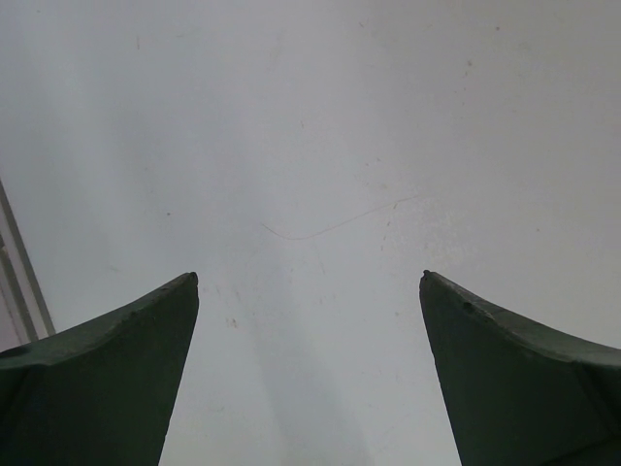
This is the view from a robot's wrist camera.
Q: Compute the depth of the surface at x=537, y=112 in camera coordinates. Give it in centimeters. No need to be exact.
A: 40 centimeters.
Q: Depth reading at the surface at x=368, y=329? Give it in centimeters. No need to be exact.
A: 40 centimeters.
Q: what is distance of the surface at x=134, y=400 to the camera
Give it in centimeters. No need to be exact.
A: 9 centimeters.
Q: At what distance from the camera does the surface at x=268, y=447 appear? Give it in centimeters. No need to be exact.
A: 40 centimeters.
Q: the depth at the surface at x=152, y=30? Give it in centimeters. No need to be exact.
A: 37 centimeters.
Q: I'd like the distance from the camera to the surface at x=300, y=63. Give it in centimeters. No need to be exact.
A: 38 centimeters.
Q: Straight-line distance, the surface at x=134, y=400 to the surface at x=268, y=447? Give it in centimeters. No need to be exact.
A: 36 centimeters.
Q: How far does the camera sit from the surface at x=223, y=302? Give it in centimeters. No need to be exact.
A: 39 centimeters.
